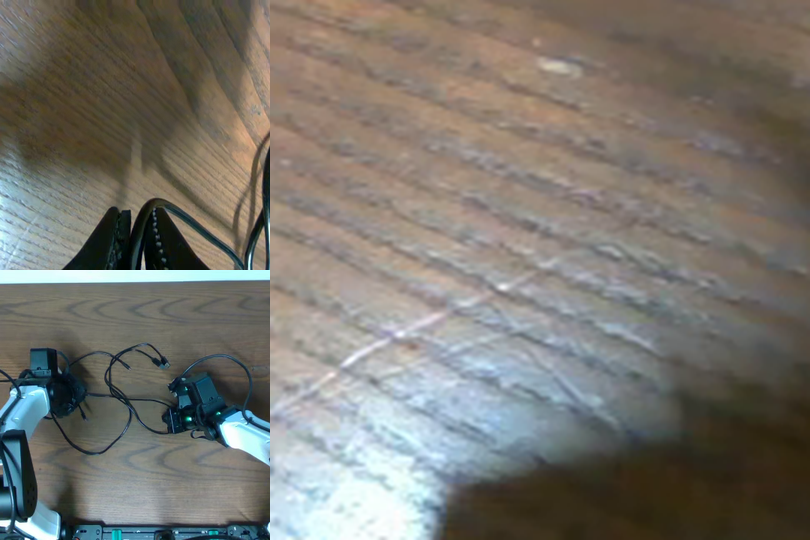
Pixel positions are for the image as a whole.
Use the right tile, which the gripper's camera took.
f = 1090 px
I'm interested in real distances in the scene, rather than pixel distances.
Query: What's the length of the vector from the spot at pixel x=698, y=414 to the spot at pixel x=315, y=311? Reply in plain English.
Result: Around 4.0 cm, point to point.
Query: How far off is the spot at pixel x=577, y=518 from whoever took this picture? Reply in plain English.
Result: It's about 10.6 cm away.
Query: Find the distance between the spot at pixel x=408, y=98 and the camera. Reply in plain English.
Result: That's 11.1 cm.
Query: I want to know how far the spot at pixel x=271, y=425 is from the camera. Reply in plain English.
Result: Estimated at 11.5 cm.
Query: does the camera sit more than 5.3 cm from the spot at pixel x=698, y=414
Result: Yes
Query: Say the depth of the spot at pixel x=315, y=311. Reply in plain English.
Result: About 11.4 cm from the camera.
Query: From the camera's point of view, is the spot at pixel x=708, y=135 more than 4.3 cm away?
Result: Yes
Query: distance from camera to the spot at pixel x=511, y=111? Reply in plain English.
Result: Estimated at 10.8 cm.
